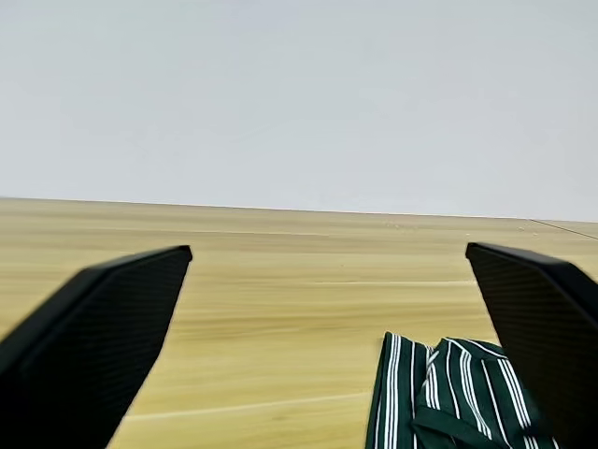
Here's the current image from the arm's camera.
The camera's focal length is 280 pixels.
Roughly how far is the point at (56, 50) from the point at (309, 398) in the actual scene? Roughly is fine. 770 mm
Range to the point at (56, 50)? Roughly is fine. 544 mm
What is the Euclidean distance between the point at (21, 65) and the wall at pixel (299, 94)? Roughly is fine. 558 mm
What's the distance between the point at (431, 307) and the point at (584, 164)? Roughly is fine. 850 mm
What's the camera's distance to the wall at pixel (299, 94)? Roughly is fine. 638 mm
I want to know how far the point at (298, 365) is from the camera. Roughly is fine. 269 mm
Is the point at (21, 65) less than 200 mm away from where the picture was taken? no
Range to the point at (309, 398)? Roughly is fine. 237 mm
